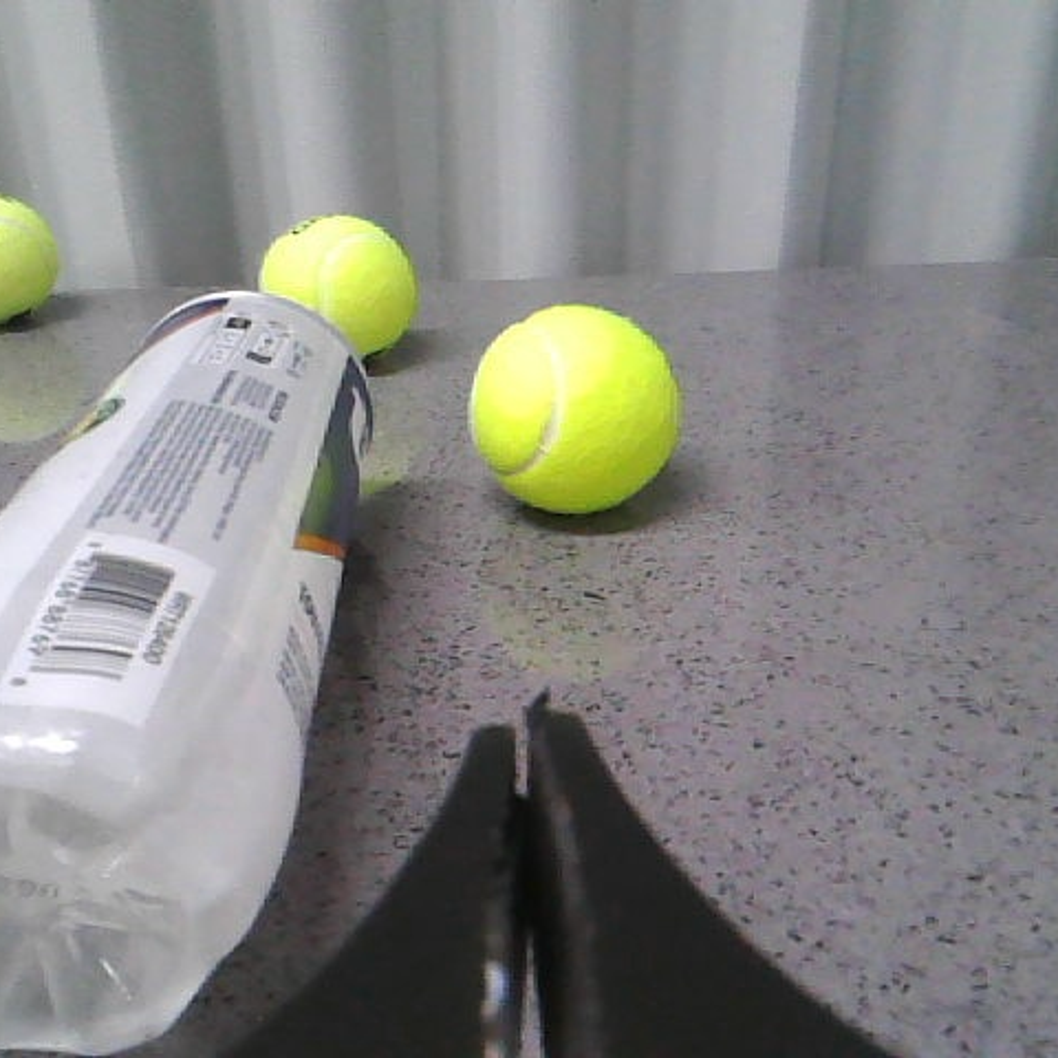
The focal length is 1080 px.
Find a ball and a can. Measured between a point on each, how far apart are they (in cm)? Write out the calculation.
Ball: at (576, 406), depth ≈ 31.8 cm
Can: at (144, 664), depth ≈ 17.4 cm
Gap in the image plane ≈ 9.5 cm
Depth gap = 31.8 − 17.4 = 14.4 cm
Straight-line distance = √(gap in the image plane² + depth gap²) = √(9.5² + 14.4²) = 17.3 cm
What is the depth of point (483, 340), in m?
0.526
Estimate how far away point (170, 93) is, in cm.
62.1
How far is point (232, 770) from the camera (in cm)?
17.4
